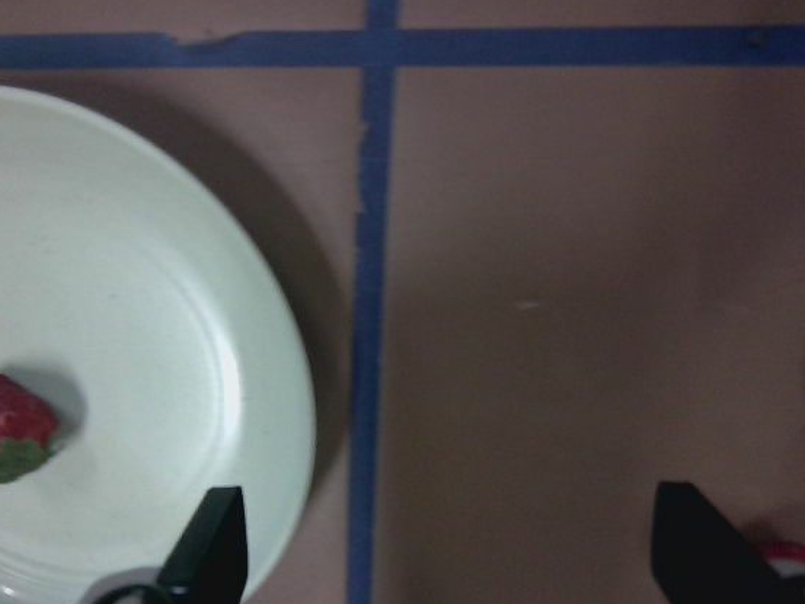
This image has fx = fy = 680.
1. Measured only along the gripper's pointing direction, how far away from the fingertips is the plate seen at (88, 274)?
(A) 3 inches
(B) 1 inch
A
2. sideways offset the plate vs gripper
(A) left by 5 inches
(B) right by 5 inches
A
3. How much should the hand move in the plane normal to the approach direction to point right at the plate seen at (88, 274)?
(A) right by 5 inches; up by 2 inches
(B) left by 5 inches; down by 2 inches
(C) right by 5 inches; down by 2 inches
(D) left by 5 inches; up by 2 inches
D
